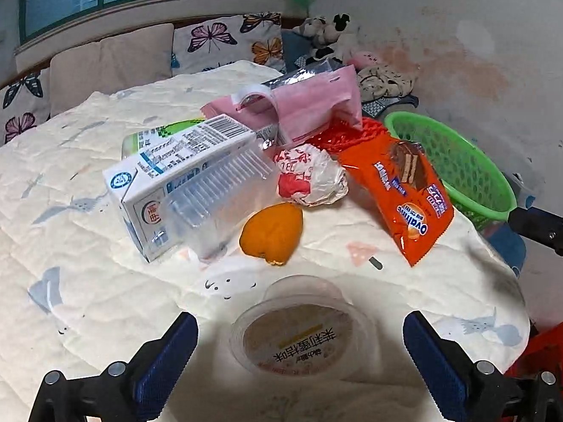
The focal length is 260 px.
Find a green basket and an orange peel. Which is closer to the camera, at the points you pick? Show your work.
Green basket: pixel (456, 165), depth: about 46.4 cm
Orange peel: pixel (271, 232), depth: about 17.5 cm
Compare the depths: 17.5 < 46.4
Closer: orange peel
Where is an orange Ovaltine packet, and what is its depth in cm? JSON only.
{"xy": [406, 190], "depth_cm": 20.8}
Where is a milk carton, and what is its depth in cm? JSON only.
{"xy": [162, 173], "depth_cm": 13.7}
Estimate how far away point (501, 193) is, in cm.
36.7
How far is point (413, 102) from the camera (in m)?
0.97
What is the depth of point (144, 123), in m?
0.30
